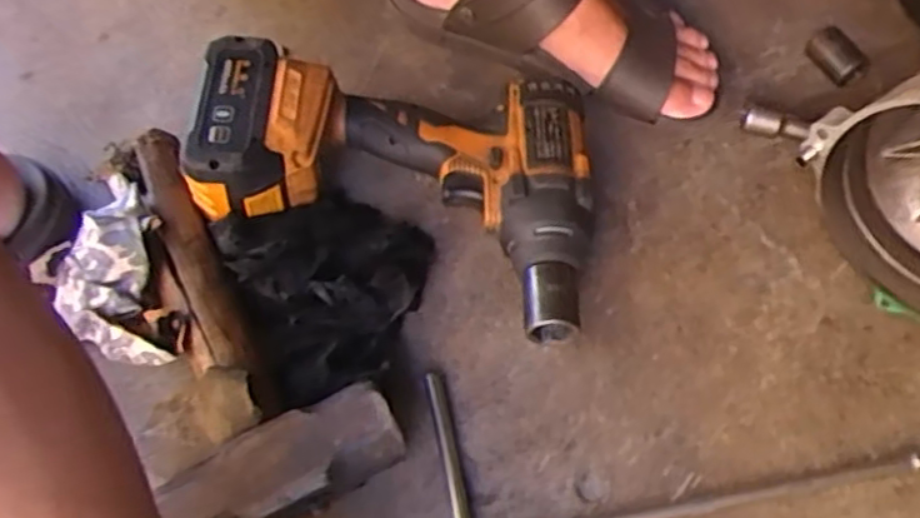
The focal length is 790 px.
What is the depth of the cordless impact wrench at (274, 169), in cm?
48.6
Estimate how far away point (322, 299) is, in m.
0.444
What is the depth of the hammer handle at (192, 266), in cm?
44.4
